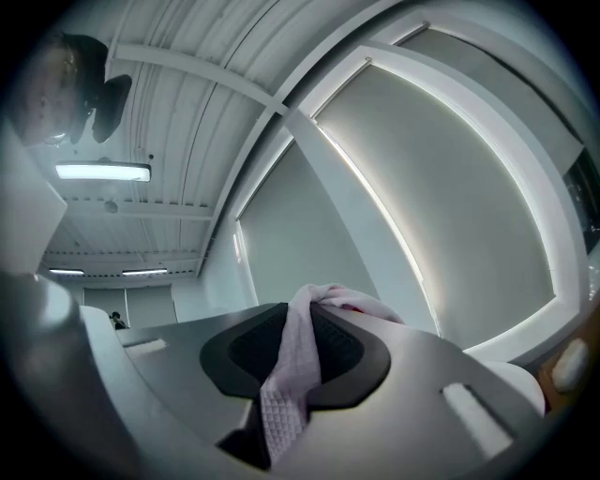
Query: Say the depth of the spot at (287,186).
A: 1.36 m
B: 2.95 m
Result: A
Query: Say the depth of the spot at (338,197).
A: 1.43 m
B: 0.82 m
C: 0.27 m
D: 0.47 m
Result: B
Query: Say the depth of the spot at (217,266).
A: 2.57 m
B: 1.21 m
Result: A
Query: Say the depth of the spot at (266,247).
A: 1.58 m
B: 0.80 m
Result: A
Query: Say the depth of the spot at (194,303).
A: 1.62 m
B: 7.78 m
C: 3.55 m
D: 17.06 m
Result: C
